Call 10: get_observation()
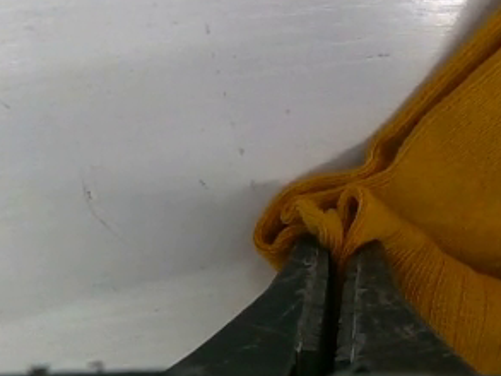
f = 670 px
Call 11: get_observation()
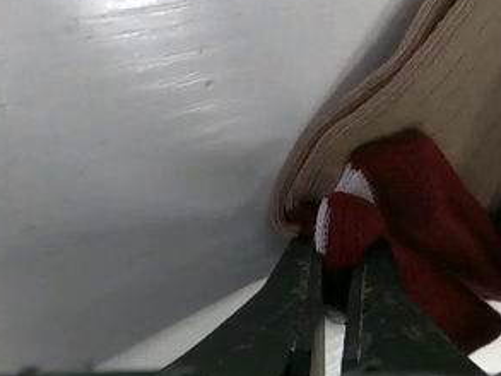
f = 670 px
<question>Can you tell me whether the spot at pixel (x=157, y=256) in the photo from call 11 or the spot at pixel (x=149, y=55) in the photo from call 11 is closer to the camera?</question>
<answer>the spot at pixel (x=149, y=55) in the photo from call 11</answer>
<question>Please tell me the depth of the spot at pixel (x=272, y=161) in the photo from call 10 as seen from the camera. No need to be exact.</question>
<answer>143 millimetres</answer>
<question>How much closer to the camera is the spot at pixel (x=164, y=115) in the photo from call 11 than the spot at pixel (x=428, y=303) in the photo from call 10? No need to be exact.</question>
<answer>30 millimetres</answer>
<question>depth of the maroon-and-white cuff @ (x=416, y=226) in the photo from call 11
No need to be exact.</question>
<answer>142 millimetres</answer>
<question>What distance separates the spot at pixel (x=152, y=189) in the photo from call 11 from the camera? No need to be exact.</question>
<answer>121 millimetres</answer>
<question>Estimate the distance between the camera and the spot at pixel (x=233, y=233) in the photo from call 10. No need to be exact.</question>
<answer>151 millimetres</answer>
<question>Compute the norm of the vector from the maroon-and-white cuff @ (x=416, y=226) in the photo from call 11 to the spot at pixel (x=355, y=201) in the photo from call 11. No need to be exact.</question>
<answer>16 millimetres</answer>
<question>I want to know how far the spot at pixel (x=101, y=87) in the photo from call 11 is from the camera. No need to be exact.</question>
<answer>106 millimetres</answer>
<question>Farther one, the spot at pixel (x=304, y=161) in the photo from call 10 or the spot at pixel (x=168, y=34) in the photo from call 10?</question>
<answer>the spot at pixel (x=304, y=161) in the photo from call 10</answer>
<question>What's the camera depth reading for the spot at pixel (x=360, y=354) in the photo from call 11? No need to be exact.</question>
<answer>82 millimetres</answer>
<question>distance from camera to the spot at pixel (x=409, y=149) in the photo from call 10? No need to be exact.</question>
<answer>142 millimetres</answer>
